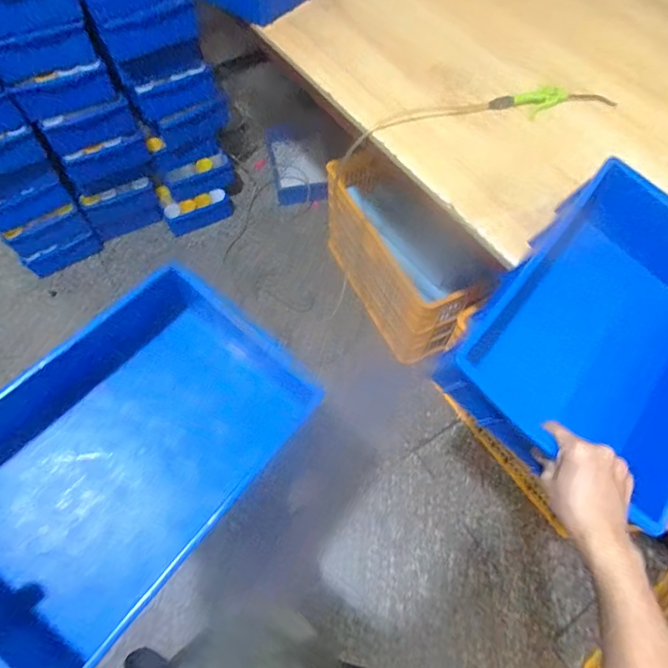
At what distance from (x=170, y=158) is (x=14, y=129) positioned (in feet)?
1.510

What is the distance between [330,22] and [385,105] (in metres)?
0.344

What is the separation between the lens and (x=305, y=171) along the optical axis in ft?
5.943

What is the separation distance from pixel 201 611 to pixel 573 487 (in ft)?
3.580

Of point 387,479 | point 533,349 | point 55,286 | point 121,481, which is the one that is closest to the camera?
point 121,481

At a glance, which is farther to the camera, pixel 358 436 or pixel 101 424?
pixel 358 436

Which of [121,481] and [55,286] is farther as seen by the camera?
[55,286]

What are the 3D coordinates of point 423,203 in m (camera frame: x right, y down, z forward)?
(0.269, -0.395, 1.264)

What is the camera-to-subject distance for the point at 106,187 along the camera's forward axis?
1485 millimetres

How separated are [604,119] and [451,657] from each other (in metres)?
1.328

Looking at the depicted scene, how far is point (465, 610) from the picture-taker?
3.720ft

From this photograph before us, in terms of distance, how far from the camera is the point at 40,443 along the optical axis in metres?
0.516

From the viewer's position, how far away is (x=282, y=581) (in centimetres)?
113.3

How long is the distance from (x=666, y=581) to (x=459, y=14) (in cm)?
161.4

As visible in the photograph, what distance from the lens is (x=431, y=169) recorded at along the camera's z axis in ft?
2.748

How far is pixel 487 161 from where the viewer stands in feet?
2.771

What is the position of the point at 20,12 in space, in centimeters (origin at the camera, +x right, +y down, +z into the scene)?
(-76.0, -77.8, 101.4)

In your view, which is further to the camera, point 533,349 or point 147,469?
point 533,349

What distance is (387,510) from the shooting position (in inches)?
48.48

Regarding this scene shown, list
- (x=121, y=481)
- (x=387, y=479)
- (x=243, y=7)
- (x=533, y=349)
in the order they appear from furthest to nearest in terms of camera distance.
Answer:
1. (x=387, y=479)
2. (x=243, y=7)
3. (x=533, y=349)
4. (x=121, y=481)

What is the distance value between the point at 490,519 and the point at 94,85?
1726mm

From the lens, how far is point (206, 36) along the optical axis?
1.518m

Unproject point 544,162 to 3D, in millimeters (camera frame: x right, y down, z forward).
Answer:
(421, -343, 835)
